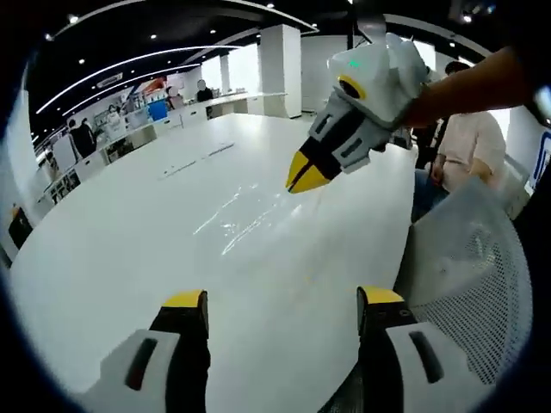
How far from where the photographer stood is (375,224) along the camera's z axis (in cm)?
29.7

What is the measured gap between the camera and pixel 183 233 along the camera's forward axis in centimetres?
28.7

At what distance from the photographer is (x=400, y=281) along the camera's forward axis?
0.218 metres

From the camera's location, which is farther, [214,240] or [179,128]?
[179,128]

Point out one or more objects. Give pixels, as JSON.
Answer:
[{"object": "table", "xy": [113, 249]}]

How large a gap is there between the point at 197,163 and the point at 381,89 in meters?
0.545

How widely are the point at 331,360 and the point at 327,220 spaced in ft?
0.735

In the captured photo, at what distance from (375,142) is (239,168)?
38.0 centimetres

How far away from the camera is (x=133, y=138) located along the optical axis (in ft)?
9.077

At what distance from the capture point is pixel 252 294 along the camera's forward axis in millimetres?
206

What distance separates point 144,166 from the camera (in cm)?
54.9

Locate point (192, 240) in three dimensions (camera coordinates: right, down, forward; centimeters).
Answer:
(-14.7, 5.3, 27.6)

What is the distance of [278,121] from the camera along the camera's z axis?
0.917m

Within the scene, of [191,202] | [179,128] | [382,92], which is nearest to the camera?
[382,92]

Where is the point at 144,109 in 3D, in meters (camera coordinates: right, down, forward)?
(-1.800, -1.299, 1.622)

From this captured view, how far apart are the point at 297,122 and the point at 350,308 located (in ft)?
3.009

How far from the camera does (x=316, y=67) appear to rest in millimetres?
3763

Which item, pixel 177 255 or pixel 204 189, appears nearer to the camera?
pixel 177 255
